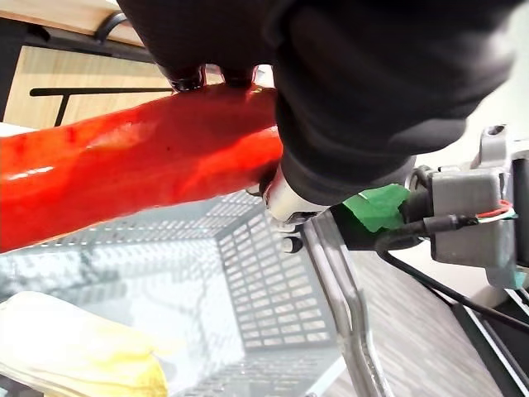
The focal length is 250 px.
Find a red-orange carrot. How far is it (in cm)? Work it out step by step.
Position in the image: (124, 165)
Edges: (121, 110), (145, 207)
Size in pixels = sqrt((145 - 121)^2 + (207 - 110)^2) = 100 px
True size ≈ 4.2 cm
Depth = focal length * true size / size in pixels = 250 * 4.2 / 100 = 10.5 cm
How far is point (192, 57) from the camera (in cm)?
8.4
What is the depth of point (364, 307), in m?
0.149
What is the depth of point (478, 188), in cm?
12.9
